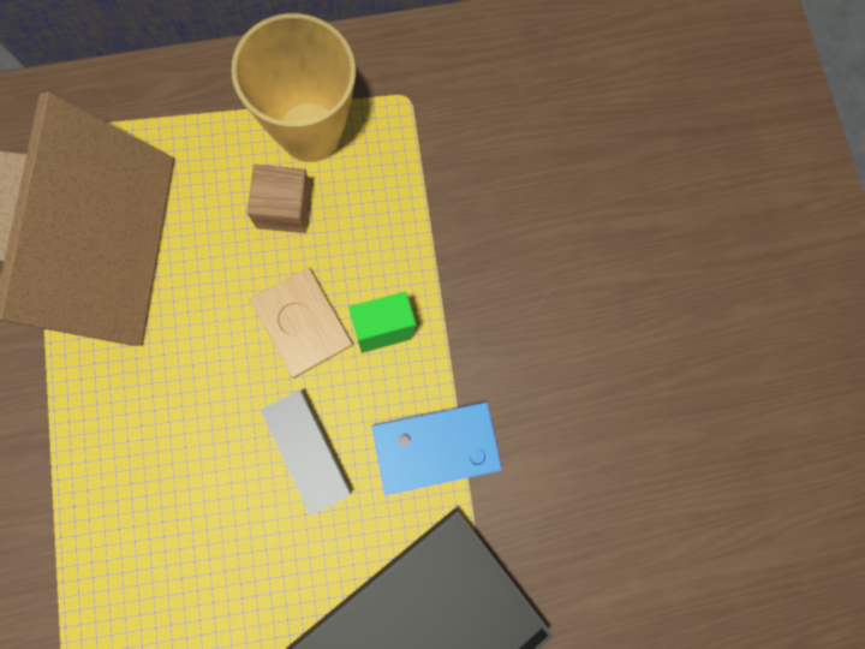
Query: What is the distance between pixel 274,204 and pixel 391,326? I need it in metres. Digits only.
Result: 0.131
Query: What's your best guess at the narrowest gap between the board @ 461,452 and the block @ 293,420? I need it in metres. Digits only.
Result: 0.023
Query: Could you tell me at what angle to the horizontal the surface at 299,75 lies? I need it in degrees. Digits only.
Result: 79
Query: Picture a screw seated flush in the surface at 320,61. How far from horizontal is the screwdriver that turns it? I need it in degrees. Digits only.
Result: 10
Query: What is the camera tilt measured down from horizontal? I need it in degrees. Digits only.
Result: 80
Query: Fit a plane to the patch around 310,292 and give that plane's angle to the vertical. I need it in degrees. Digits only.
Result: 90
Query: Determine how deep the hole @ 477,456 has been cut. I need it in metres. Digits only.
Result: 0.007
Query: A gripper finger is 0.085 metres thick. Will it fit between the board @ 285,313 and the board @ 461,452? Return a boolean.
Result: False
